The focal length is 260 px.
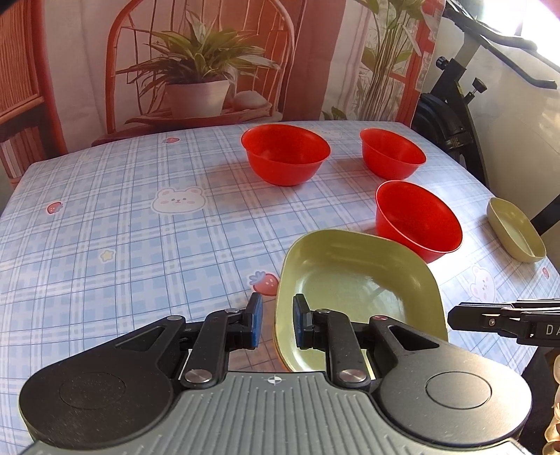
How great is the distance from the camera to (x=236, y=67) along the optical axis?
0.48 meters

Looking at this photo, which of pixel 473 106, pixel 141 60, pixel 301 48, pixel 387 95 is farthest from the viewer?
pixel 473 106

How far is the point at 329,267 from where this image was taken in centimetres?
21.9

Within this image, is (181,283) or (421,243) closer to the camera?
(181,283)

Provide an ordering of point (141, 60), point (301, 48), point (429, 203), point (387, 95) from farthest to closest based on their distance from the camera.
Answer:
1. point (387, 95)
2. point (301, 48)
3. point (141, 60)
4. point (429, 203)

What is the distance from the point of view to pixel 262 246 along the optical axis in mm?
270

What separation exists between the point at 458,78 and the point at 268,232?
93.1cm

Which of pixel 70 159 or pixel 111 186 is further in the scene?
pixel 70 159

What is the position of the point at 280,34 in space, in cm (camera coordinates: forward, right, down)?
(45.4, 1.1, -44.9)

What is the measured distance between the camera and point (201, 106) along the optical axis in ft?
1.70

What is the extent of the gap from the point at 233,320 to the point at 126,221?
23.3cm

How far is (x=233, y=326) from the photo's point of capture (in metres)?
0.10

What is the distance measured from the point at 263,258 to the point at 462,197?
1.336ft

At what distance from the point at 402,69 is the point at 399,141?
1.412 ft

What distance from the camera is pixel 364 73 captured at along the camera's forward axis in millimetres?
600

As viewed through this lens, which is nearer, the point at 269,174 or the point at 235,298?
the point at 235,298

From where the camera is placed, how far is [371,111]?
70.9 cm

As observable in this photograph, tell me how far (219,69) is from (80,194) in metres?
0.38

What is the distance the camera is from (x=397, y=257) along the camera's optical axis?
0.22m

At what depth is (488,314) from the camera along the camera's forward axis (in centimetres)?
15.7

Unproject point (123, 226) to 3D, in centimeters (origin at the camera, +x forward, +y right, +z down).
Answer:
(26.4, -17.4, -1.1)

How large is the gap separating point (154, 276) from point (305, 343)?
0.18m

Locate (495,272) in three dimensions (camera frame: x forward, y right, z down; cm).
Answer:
(28.2, 32.6, 5.4)
